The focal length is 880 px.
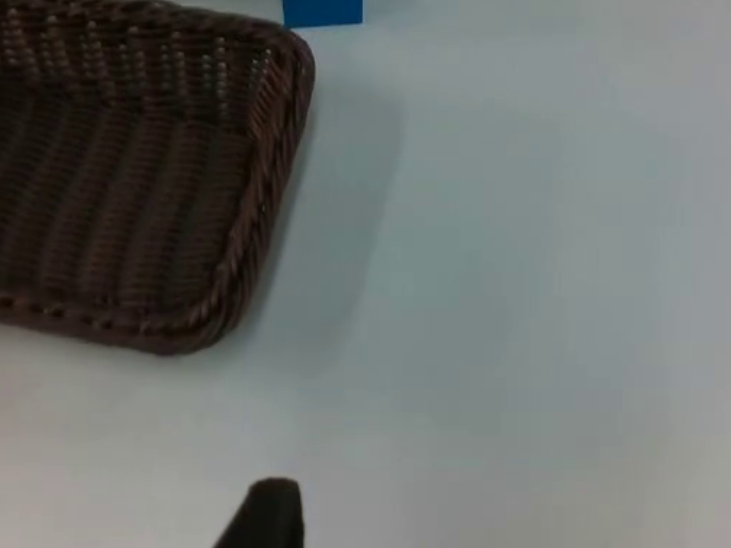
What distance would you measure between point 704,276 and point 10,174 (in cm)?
36.9

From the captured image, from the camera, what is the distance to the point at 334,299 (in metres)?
0.455

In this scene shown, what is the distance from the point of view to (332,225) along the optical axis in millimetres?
479

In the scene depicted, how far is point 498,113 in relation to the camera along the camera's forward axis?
0.520 meters

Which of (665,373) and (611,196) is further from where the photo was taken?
(611,196)

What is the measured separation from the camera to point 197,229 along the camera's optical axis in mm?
458

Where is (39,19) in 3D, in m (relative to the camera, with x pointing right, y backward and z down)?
(-0.176, -0.480, -0.137)

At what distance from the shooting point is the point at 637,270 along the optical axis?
46.5cm

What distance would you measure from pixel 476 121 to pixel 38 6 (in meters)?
0.248

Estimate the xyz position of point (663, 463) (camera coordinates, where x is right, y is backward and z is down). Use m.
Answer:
(0.137, -0.411, 0.087)

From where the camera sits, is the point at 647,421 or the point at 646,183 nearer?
the point at 647,421

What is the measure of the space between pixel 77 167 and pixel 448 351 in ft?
0.734

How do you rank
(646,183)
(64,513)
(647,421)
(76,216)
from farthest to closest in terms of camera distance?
(646,183) → (76,216) → (647,421) → (64,513)

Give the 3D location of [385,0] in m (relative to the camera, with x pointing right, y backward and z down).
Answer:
(0.012, -0.568, -0.173)

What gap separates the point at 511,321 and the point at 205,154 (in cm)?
18.8

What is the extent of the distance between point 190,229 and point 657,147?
26.4 cm

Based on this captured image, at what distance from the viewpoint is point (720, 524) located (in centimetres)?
39.7

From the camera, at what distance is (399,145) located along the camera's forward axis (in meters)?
0.507

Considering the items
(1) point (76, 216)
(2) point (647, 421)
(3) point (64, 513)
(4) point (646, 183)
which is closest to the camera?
(3) point (64, 513)

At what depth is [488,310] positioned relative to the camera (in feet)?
1.482

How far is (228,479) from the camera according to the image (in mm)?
405

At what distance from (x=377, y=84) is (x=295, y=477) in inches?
9.66
